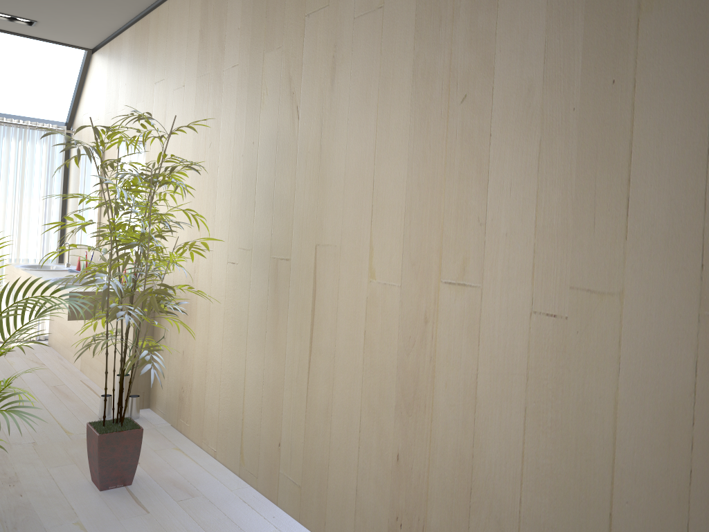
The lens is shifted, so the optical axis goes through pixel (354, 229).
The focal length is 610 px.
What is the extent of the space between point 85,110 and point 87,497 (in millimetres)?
3993

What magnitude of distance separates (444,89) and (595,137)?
1.94 ft

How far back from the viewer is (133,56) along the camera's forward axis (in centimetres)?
465

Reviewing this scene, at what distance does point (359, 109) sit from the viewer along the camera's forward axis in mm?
2389

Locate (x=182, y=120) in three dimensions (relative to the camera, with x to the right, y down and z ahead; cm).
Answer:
(-107, -67, 382)

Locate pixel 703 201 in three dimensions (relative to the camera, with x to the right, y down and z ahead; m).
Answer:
(0.78, -0.06, 1.37)

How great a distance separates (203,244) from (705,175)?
232cm

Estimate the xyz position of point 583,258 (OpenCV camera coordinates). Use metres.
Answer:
(0.60, 0.08, 1.60)

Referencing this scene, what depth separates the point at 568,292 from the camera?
1.63m

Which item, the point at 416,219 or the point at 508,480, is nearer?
the point at 508,480

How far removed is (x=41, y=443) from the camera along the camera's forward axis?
3294mm

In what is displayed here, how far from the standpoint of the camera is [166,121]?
4029 mm

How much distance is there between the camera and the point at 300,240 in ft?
8.79

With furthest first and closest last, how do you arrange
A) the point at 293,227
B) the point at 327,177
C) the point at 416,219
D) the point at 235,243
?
the point at 235,243, the point at 293,227, the point at 327,177, the point at 416,219

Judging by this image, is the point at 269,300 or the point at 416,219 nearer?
the point at 416,219

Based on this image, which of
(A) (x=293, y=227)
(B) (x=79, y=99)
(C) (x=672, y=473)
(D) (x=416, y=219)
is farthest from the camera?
(B) (x=79, y=99)

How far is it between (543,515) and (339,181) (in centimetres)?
138

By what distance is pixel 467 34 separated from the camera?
1962 millimetres

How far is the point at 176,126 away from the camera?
3.88 meters

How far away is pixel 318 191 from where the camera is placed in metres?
2.58

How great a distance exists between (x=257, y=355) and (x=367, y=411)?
844 mm

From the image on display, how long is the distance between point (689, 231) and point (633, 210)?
0.46 ft
